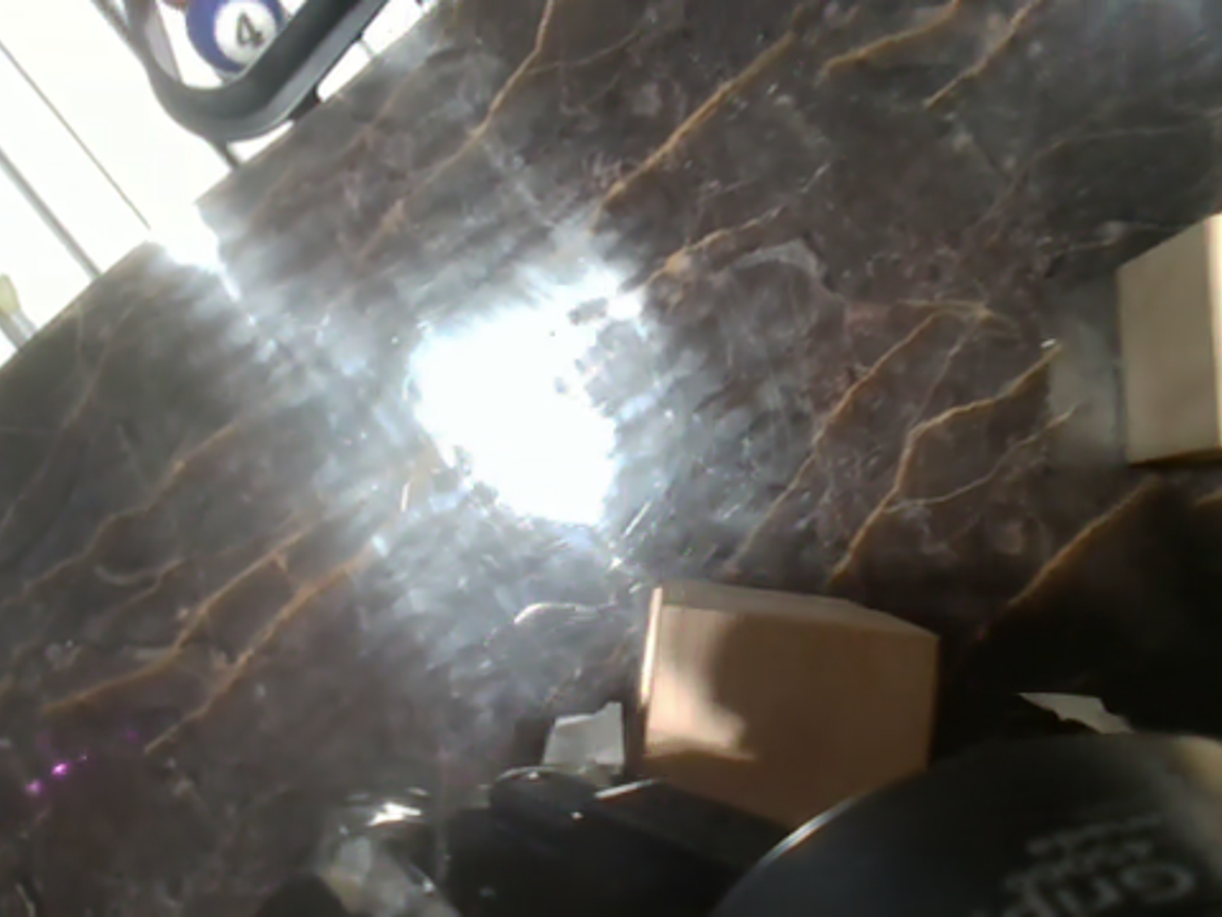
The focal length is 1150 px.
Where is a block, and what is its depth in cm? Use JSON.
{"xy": [785, 676], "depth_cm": 19.9}
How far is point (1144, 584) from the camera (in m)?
0.30
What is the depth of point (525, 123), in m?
0.30
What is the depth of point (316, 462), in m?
0.30
